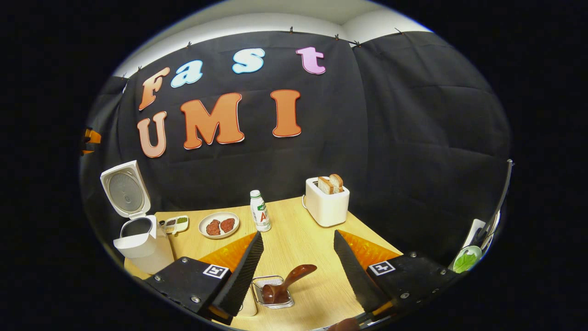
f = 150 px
> Depth-wise, the white bottle near <260, 210> or pixel <312, 115>: which comes first?
(1) the white bottle near <260, 210> (2) pixel <312, 115>
1
> The white toaster near <326, 202> further away than pixel <340, 164>?
(1) Yes (2) No
2
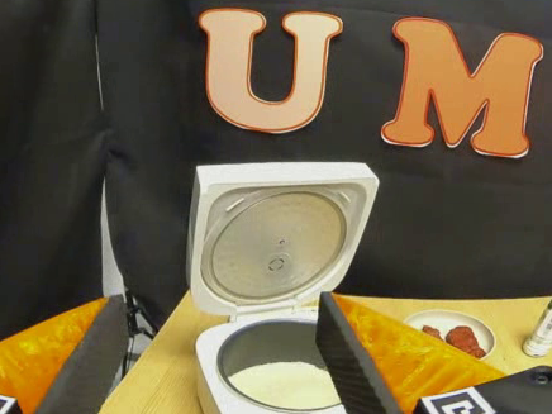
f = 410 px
> Depth-wise, the small plate near <451, 332> or the white rice cooker near <277, 386>: which comes first?
(1) the white rice cooker (2) the small plate
1
> Pixel <139, 22> further away than pixel <481, 338>?
(1) Yes (2) No
1
